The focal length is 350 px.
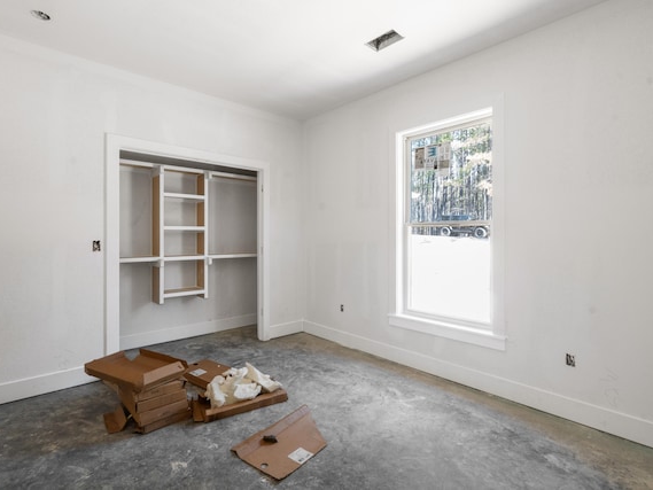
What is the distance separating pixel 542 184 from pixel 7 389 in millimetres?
4515

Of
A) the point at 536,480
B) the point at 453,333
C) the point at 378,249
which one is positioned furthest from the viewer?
the point at 378,249

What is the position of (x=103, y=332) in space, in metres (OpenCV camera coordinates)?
(-2.09, 0.82, 3.20)

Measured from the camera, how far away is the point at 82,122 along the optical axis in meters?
3.08

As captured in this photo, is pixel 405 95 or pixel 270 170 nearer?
pixel 405 95

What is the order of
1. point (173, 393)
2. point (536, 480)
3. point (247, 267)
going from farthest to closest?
point (247, 267)
point (173, 393)
point (536, 480)

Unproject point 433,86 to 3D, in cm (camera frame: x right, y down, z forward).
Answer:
(102, -152, 338)

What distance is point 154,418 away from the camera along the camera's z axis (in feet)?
7.65

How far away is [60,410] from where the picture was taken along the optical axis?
2.60 meters

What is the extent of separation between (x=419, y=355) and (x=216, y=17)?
341 cm

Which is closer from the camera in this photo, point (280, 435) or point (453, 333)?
point (280, 435)

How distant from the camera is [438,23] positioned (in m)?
2.64

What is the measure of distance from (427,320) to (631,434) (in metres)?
1.59

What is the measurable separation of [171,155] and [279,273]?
1.94 metres

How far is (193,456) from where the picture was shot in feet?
6.81

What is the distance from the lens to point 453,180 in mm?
3320

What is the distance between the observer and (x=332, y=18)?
2.58 metres

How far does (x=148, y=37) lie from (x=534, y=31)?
304cm

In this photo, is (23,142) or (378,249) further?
(378,249)

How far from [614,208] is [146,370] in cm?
348

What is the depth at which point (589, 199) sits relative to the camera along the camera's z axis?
2.51m

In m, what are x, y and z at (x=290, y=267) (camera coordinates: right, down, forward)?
(-0.49, 0.31, 4.72)

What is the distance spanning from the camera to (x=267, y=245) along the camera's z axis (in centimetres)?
449
